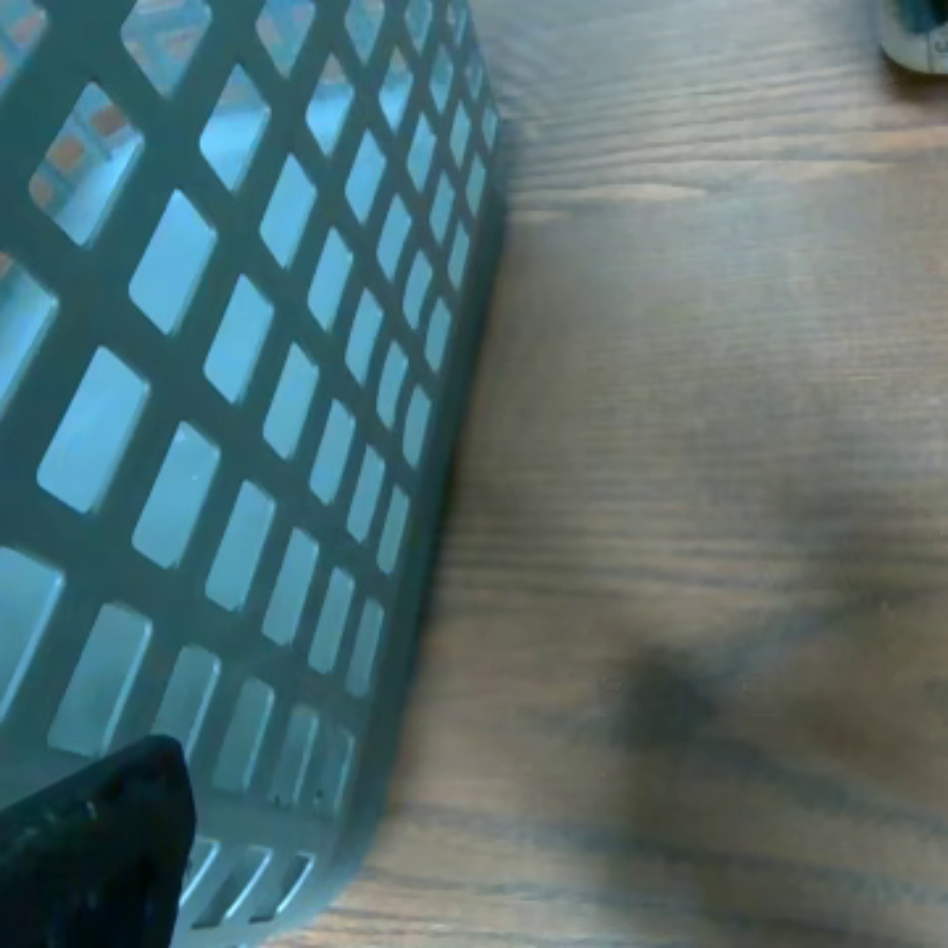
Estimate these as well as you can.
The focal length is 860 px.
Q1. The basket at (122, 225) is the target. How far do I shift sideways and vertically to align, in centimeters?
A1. 7.5 to the left / 4.8 up

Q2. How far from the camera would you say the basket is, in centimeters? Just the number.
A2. 13.7

